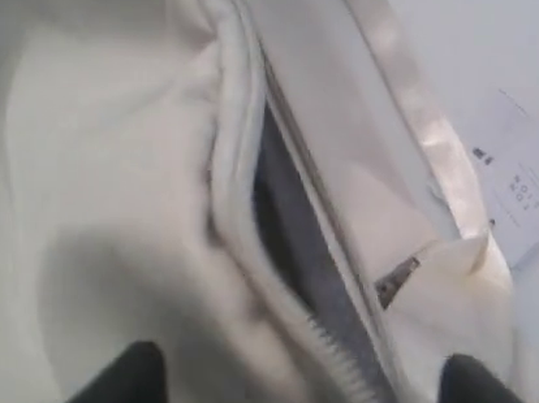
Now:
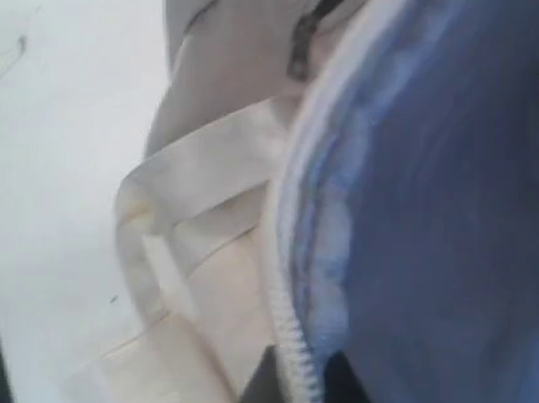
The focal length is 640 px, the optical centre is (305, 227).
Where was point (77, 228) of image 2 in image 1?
out of view
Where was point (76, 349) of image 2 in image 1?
out of view
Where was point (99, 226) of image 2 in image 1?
out of view
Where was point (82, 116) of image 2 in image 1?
out of view
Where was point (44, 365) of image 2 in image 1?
out of view
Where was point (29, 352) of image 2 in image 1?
out of view
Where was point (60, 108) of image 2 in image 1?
out of view
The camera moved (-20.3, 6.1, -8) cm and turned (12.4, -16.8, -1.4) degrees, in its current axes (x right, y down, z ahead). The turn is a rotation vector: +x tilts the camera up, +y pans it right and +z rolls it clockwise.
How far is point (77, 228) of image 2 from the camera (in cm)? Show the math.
In image 1: out of view, so can't triangulate
Depth ≈ 42.9 cm
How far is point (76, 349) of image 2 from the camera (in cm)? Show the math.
In image 1: out of view, so can't triangulate
Depth ≈ 40.0 cm
